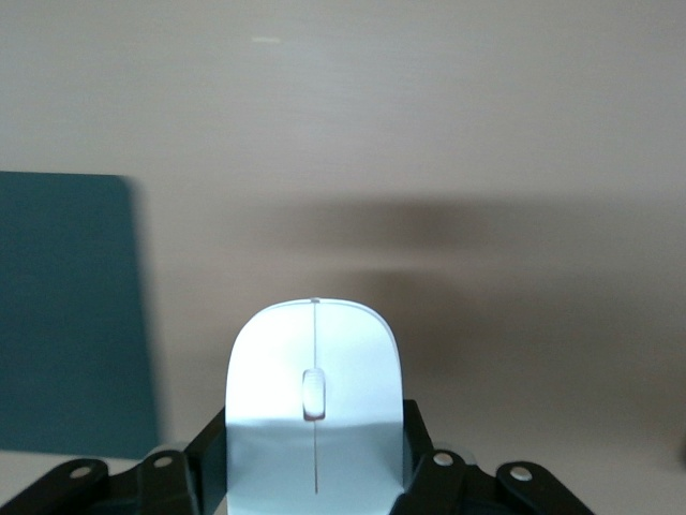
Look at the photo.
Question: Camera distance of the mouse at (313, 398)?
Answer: Depth: 13.3cm.

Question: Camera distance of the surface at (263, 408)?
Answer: Depth: 13.4cm.

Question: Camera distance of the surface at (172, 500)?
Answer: Depth: 9.1cm.

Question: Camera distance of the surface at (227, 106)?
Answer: Depth: 23.6cm.

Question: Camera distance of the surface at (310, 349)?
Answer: Depth: 13.5cm.

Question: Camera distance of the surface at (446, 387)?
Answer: Depth: 27.4cm.

